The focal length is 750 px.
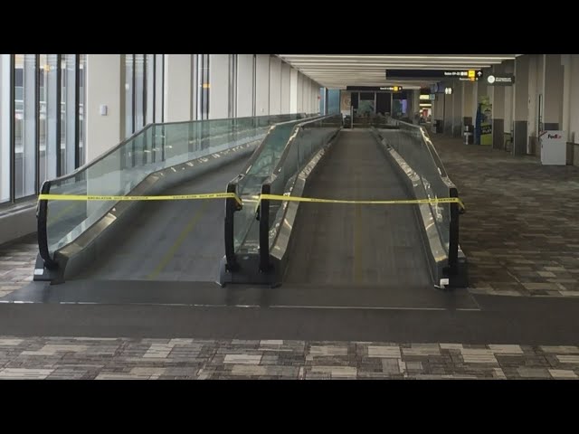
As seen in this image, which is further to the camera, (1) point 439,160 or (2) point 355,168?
(2) point 355,168

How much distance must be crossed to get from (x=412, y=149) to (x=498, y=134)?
76.8 feet

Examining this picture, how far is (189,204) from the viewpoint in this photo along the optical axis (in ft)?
39.8

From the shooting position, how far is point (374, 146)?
28375 mm

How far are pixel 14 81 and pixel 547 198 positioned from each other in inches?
432

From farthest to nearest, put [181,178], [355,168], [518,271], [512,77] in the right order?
[512,77] > [355,168] > [181,178] > [518,271]

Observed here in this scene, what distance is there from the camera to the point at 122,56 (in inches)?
578

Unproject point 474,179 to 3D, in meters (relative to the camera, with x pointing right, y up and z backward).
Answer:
(5.02, 1.02, -20.44)

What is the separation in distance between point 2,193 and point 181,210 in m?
2.87

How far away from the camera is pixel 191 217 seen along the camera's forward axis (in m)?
11.5

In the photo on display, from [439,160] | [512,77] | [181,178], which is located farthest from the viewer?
[512,77]

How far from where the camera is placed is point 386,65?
37.8m

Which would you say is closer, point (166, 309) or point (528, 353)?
point (528, 353)

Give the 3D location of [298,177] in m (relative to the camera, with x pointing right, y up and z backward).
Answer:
(0.16, 0.72, -13.82)

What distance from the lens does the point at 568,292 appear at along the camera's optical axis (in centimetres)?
810

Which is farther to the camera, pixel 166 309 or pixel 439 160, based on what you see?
pixel 439 160

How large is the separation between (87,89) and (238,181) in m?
6.99

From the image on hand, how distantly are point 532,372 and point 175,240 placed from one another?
19.7 feet

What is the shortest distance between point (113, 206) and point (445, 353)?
6.16 metres

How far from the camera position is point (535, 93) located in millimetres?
30547

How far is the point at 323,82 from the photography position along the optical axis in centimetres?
6769

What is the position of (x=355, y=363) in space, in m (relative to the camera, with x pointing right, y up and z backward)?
(0.50, -1.12, -5.73)

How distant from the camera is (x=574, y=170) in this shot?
75.8 feet
